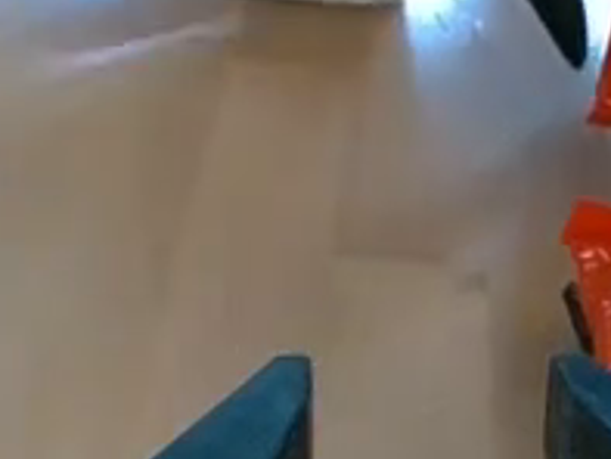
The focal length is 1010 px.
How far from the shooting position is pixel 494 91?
38.7 cm

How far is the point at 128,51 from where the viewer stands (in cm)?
38.5

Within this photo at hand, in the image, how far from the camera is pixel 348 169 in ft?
1.124

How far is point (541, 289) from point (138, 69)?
0.171m

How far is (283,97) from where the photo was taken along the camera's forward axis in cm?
37.1

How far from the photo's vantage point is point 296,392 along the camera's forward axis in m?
0.094

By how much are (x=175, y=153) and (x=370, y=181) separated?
0.218ft

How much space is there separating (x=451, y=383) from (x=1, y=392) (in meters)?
0.119

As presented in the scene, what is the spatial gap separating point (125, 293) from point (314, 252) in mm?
59

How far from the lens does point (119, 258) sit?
0.985ft

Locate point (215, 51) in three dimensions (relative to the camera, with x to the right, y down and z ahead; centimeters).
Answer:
(-3.5, -6.9, 39.0)

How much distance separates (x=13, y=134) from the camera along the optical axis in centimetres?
34.1

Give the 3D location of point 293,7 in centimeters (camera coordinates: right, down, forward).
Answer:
(-0.5, -9.3, 42.0)

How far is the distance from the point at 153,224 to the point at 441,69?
144 millimetres

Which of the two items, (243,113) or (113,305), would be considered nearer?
(113,305)

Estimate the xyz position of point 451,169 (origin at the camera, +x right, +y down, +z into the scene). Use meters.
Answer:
(0.051, -0.021, 0.348)

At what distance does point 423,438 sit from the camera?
26.0 centimetres

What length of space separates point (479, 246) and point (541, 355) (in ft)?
0.154

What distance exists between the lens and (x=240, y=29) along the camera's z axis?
15.88 inches
